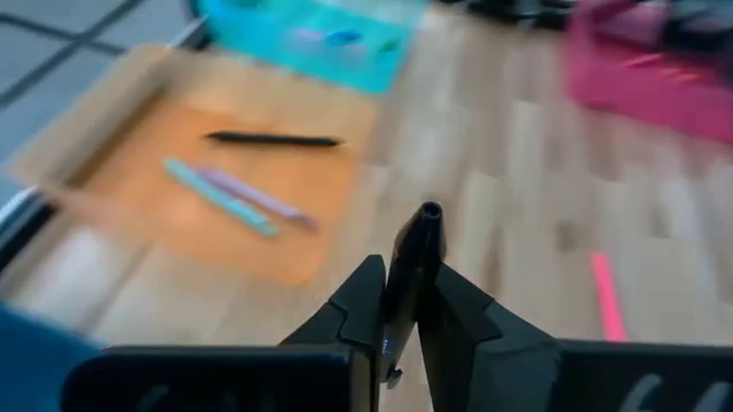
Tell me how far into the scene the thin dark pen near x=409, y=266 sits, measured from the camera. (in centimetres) About 8.3 cm
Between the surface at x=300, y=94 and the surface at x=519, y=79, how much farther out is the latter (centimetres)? About 6.9 cm
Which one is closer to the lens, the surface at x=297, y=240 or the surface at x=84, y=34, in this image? The surface at x=297, y=240
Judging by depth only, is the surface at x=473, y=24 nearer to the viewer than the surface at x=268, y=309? Nope
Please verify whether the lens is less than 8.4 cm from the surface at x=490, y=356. Yep
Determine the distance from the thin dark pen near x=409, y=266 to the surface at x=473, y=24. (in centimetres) About 61.8 cm
